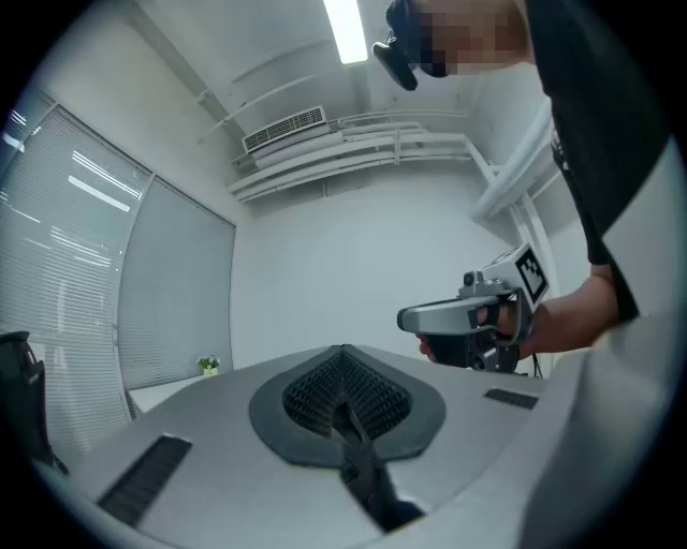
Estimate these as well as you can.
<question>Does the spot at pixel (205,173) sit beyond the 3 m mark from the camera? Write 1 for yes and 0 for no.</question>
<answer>0</answer>
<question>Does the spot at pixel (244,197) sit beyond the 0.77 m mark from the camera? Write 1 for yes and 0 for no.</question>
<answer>1</answer>
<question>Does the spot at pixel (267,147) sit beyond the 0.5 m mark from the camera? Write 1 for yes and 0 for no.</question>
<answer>1</answer>
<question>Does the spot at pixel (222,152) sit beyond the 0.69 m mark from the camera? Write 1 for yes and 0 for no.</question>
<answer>1</answer>
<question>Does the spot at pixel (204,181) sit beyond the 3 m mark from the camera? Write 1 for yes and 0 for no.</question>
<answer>0</answer>
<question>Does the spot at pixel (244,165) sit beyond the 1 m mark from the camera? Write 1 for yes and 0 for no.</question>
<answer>1</answer>
